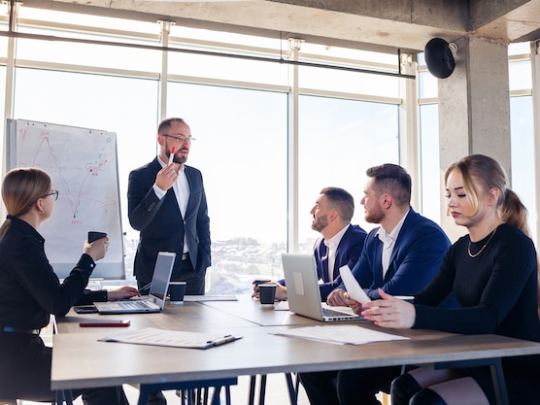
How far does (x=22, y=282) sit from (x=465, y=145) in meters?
4.14

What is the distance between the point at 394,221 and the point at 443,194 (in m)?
2.89

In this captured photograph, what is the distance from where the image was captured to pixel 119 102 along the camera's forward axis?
567 centimetres

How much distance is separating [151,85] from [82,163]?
6.43 ft

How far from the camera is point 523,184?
618 cm

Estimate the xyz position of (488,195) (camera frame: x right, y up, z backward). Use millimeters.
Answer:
(774, 24, -1991)

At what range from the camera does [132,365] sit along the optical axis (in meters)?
1.22

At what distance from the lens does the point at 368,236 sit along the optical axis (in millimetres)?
2933

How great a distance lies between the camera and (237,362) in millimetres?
1262

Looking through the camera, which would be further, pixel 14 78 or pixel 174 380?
pixel 14 78

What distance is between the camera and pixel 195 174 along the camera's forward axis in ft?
11.9

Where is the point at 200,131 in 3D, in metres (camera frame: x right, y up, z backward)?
(-0.73, 0.74, -5.92)

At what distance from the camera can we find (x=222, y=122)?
6051mm

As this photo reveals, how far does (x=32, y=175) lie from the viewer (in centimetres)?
234

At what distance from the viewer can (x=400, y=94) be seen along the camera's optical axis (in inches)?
267

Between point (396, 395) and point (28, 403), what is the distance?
2785 mm

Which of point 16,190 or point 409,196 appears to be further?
point 409,196

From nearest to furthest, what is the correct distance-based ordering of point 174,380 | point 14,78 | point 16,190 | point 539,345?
point 174,380
point 539,345
point 16,190
point 14,78

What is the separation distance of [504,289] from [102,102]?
15.5ft

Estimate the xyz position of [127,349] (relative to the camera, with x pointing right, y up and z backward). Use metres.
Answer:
(-0.36, -0.37, -1.42)

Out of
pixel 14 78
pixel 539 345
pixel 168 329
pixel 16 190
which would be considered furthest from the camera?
pixel 14 78

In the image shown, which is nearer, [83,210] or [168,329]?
[168,329]

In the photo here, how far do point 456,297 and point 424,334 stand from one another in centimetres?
43
